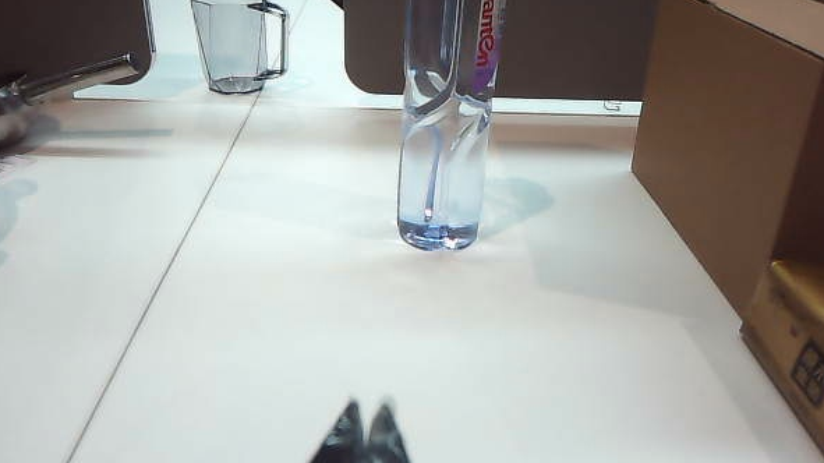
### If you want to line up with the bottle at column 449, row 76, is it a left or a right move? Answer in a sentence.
Compared with the jaws, the bottle at column 449, row 76 is off to the right.

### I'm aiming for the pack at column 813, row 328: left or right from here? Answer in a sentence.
Relative to my fingers, the pack at column 813, row 328 is on my right.

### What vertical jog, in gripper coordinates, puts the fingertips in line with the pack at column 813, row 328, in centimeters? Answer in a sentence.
The up/down offset of the pack at column 813, row 328 from the tool axis, in the end effector's frame, is 14.7 cm down.

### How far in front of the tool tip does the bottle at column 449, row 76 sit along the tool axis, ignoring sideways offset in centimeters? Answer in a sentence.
Counting only the direction the gripper points, the bottle at column 449, row 76 is ahead of the jaw tips by 32.1 cm.

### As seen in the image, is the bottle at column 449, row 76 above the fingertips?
Yes.

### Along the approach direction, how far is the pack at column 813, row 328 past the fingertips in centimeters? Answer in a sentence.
To be level with the pack at column 813, row 328, the gripper must still advance 18.3 cm.

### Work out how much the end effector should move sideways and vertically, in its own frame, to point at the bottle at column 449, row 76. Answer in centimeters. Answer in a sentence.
The sideways and vertical offset from the gripper's axis to the bottle at column 449, row 76 is 1.9 cm to the right and 6.2 cm down.

